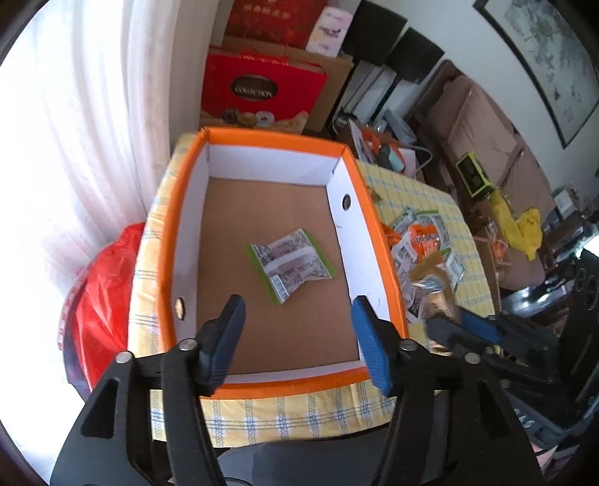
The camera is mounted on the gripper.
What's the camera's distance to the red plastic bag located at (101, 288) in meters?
About 0.247 m.
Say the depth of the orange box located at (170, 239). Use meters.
About 0.157 m.
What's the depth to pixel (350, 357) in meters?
About 0.218 m.
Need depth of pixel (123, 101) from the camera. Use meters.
About 0.172 m.
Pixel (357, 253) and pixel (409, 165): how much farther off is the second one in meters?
About 0.566 m.
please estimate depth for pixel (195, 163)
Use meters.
About 0.209 m.
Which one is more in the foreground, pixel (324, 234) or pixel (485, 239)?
Pixel (324, 234).
